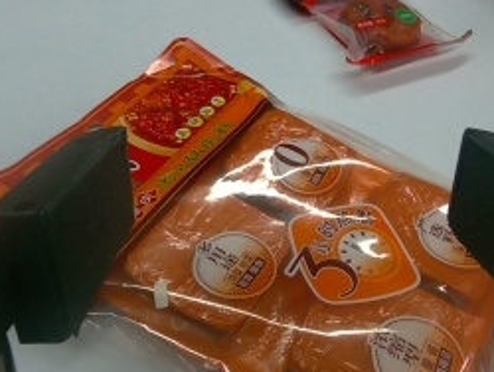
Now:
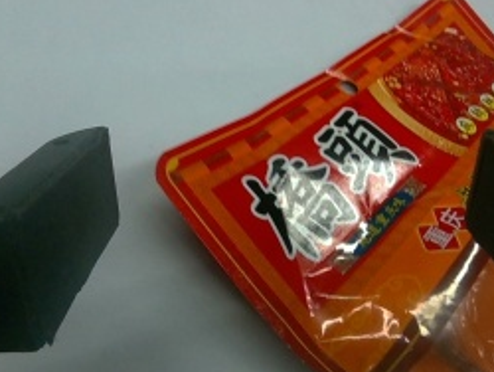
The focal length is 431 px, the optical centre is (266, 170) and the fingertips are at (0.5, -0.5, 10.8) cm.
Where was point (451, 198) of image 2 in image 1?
[153, 186]
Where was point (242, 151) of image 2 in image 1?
out of view
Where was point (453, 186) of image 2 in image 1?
[158, 178]
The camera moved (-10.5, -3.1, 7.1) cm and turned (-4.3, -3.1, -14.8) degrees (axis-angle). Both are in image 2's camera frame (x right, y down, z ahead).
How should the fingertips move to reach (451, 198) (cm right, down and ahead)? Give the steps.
Same point in image 1: (153, 186)
Lens distortion: small
Corrected for the turn = (153, 186) rotated by (4.3, 3.1, 14.8) degrees = (181, 128)
Shift in x = 181 - 451 = -270 px
Pixels from centre = 181 - 266 = -85 px
Depth = (focal length · move right - pixels from centre · move ahead) / shift = (431 · (-10.5) - (-85) · 7.1) / (-270) = (-4525.5 - (-603.5)) / (-270) = -3922 / (-270) = 14.5 cm
Right of the camera = (x - centre x) · depth / focal length = (451 - 266) · 14.5 / 431 = 6.2 cm
Down from the camera = (y - centre y) · depth / focal length = (198 - 170) · 14.5 / 431 = 0.9 cm
Offset = (right, down, depth) - fingertips = (6.2, 0.9, 14.5) - (0.5, -0.5, 10.8) = (5.7, 1.4, 3.7) cm
Would closing now pinch that exact spot? no
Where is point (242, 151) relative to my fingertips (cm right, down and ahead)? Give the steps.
Same point in image 1: out of view, so can't triangulate
Depth ≈ 13.7 cm
Right of the camera = (x - centre x) · depth / focal length = (242 - 266) · 13.7 / 431 = -0.8 cm
Down from the camera = (y - centre y) · depth / focal length = (151 - 170) · 13.7 / 431 = -0.6 cm
Offset = (right, down, depth) - fingertips = (-0.8, -0.6, 13.7) - (0.5, -0.5, 10.8) = (-1.3, -0.1, 2.9) cm
Would closing now pinch that exact spot? no
